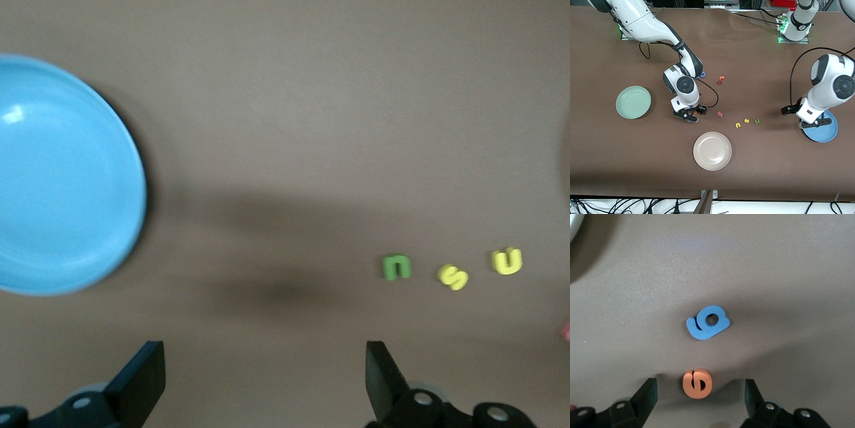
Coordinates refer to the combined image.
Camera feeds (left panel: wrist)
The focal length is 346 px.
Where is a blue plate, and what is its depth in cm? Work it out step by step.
Location: (62, 178)
Edge pixels: (73, 76), (73, 291)
Apparent span = 291 - 76 = 215 px
True span ≈ 18.4 cm
Depth = focal length * true span / apparent span = 346 * 18.4 / 215 = 29.6 cm
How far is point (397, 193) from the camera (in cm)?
32.4
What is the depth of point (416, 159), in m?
0.32
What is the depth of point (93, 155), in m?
0.30
